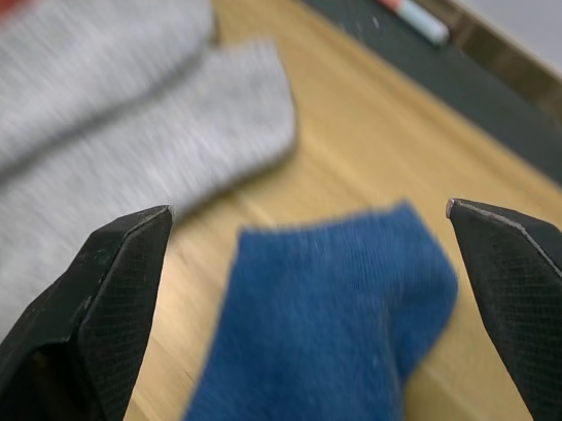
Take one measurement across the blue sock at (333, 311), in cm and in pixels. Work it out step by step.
Actual size ≈ 8.9 cm
Edge pixels: (221, 311), (451, 311)
Apparent size = 451 - 221 = 230 px
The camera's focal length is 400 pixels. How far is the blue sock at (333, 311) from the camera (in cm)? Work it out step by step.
Depth = focal length * actual size / apparent size = 400 * 8.9 / 230 = 15.5 cm
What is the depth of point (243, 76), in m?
0.203
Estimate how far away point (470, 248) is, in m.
0.094
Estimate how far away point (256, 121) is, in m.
0.190
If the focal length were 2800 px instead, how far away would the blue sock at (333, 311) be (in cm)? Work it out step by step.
Depth = focal length * actual size / apparent size = 2800 * 8.9 / 230 = 108.3 cm
